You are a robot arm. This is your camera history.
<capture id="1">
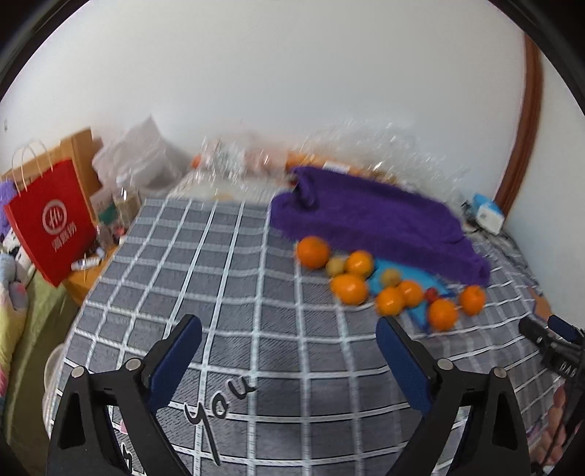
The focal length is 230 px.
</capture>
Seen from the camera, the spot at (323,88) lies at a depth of 0.43 meters.
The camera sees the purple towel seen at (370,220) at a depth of 0.37 meters.
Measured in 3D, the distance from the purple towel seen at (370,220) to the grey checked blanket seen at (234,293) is 0.26 meters.
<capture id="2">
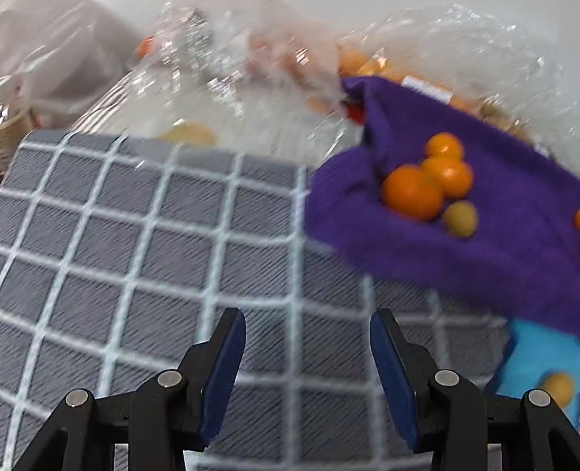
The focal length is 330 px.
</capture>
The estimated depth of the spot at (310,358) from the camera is 0.14 meters.
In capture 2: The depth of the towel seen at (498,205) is 0.25 meters.
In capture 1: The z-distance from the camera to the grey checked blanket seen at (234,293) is 0.23 meters.
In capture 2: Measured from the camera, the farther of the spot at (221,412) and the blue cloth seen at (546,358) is the blue cloth seen at (546,358).
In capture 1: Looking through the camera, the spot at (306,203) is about 0.34 meters away.
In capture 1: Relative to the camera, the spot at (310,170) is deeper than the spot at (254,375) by 0.27 meters.
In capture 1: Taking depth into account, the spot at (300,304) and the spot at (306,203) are 0.17 meters apart.
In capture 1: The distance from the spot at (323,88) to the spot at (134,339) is 0.60 meters.
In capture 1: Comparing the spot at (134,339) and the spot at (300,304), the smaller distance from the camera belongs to the spot at (134,339).
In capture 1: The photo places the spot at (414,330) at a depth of 0.21 meters.
